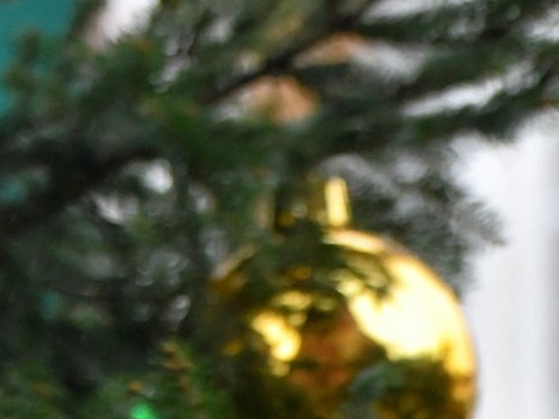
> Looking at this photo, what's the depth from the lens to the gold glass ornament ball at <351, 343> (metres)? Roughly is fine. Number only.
1.37
